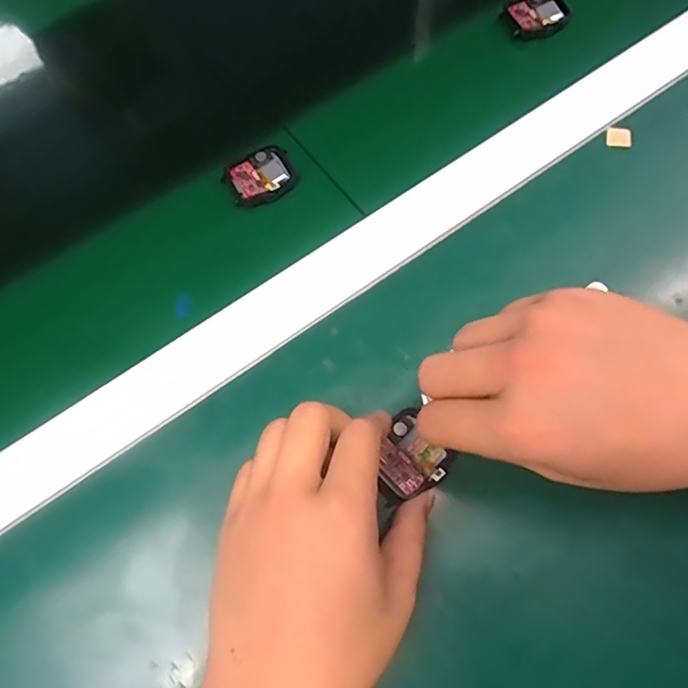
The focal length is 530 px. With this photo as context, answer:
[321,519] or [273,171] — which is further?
[273,171]

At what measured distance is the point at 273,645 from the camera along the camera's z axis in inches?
7.82

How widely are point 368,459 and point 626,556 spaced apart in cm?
15.2

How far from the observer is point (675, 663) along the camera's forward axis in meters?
0.255

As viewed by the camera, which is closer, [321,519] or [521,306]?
[321,519]

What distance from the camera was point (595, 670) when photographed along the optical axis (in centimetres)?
25.6

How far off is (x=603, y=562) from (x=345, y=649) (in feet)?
0.493

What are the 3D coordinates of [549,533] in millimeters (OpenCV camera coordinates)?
(107, 99, 275)

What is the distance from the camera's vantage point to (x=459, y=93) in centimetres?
89.9

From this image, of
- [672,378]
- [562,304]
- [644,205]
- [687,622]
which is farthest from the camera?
[644,205]

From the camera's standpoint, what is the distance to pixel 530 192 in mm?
344

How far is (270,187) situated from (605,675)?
32.9 centimetres

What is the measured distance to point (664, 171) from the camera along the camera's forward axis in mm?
347

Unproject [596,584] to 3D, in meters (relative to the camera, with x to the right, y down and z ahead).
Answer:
(0.128, 0.122, 0.267)

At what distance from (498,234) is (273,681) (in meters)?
0.270

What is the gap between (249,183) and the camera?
0.352 metres

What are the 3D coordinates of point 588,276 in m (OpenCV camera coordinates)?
(0.151, -0.042, 0.324)

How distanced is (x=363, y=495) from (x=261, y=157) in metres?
0.248

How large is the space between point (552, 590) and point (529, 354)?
140 millimetres

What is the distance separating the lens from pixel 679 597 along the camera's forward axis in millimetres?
263

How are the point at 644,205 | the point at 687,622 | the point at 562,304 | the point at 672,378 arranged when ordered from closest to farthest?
the point at 672,378
the point at 562,304
the point at 687,622
the point at 644,205

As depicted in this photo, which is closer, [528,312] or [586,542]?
[528,312]

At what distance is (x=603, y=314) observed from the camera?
21.0 centimetres
